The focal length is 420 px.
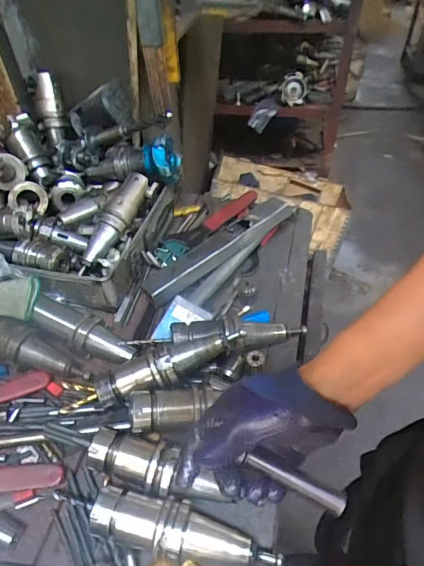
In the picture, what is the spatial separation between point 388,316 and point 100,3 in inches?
25.56

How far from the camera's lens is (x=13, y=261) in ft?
2.13

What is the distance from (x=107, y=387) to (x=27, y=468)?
0.12 meters

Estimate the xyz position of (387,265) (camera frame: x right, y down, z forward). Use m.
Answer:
(0.715, -0.072, 1.723)

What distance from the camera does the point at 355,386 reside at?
1.112 feet

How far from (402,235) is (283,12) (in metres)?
1.04

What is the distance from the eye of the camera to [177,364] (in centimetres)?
53.1

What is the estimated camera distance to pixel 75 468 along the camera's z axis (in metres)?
0.51

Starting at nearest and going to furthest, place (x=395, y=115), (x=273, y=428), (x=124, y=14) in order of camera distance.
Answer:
1. (x=273, y=428)
2. (x=124, y=14)
3. (x=395, y=115)

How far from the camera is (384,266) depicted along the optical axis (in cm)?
172.2

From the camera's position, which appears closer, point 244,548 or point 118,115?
point 244,548

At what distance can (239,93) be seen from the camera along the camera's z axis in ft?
4.79

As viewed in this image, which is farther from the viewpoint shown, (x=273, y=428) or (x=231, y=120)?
(x=231, y=120)

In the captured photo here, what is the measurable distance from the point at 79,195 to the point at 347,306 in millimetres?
1166

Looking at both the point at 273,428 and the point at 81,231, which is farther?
the point at 81,231

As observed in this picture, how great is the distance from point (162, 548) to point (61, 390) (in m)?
0.25

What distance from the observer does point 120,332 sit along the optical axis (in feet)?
2.09

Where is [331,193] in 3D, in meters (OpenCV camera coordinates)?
(0.441, -0.328, 1.555)

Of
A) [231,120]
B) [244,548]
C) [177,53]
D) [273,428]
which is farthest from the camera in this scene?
[231,120]

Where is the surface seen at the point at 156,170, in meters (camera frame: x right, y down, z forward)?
(-0.097, -0.195, 0.731)

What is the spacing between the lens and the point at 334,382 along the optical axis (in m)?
0.33

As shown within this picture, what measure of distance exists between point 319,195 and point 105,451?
1.29 metres

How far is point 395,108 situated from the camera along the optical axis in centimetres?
236.8
